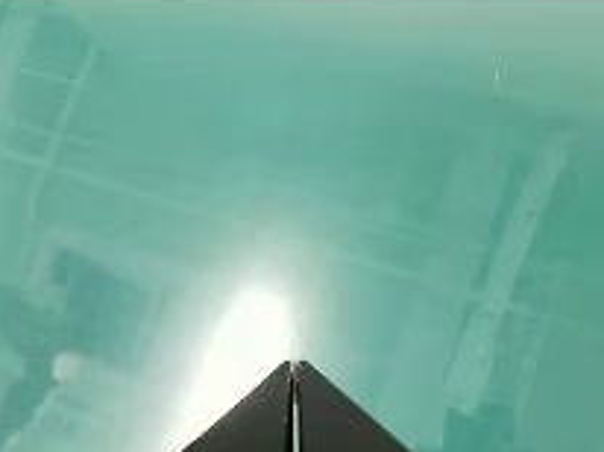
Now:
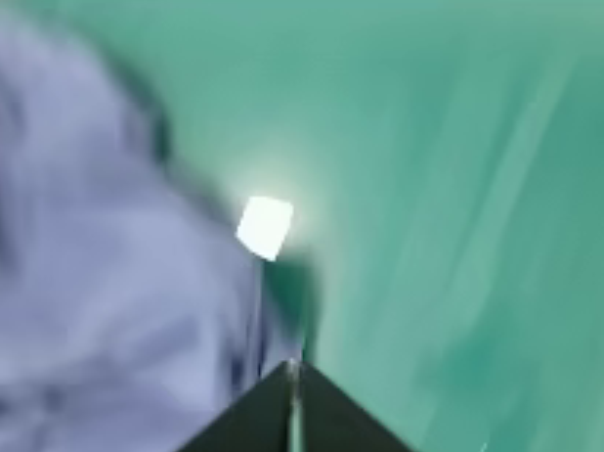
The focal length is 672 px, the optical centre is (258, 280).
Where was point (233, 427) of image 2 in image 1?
on the gripper
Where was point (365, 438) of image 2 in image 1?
on the gripper
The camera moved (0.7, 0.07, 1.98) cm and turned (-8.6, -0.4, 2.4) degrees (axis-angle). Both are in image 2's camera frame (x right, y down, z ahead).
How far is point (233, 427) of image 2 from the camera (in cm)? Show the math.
Same point in image 1: it moves with the camera, so can't triangulate
Depth by eye ~ 12.7 cm
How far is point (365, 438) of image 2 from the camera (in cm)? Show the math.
Same point in image 1: it moves with the camera, so can't triangulate
Depth by eye ~ 12.2 cm
